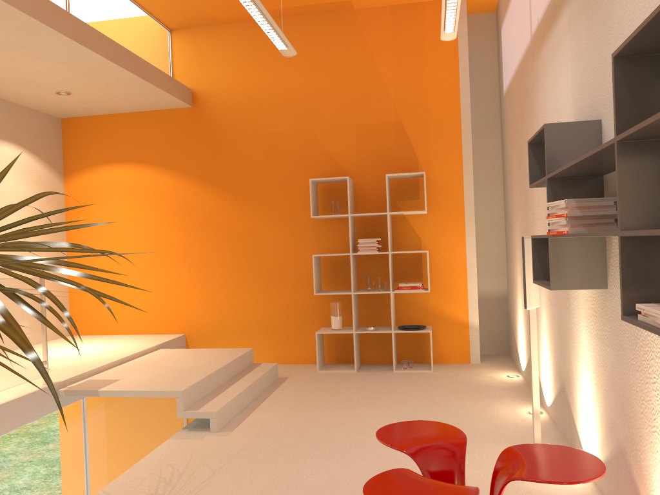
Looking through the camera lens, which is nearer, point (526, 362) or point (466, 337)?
point (526, 362)

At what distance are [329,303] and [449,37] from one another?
3.11m

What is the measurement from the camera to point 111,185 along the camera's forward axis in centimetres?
672

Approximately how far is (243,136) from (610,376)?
477 centimetres

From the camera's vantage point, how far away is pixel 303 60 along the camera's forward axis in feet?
20.7

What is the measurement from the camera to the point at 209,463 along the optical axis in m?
3.52

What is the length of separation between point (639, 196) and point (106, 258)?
6.19 m

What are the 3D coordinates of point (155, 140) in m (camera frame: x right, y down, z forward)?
(-2.02, -1.23, 6.61)

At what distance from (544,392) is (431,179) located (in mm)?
2571

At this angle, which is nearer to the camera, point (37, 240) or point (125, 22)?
point (125, 22)

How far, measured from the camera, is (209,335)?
653cm

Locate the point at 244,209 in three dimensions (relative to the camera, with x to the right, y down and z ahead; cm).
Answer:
(-96, -42, 644)

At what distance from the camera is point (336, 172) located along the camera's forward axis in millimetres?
6247

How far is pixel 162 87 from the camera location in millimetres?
5818

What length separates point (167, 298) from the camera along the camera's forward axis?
21.7ft

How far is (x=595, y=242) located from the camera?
2666 millimetres

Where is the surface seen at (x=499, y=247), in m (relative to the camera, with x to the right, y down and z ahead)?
(1.91, 0.00, 6.44)

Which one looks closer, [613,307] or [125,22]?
[613,307]

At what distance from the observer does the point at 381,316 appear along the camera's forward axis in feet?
20.3

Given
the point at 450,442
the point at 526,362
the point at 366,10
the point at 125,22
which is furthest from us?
the point at 366,10

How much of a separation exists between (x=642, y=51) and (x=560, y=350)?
8.23 feet

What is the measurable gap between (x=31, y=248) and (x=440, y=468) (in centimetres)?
183

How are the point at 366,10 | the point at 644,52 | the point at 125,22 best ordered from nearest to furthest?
the point at 644,52
the point at 125,22
the point at 366,10
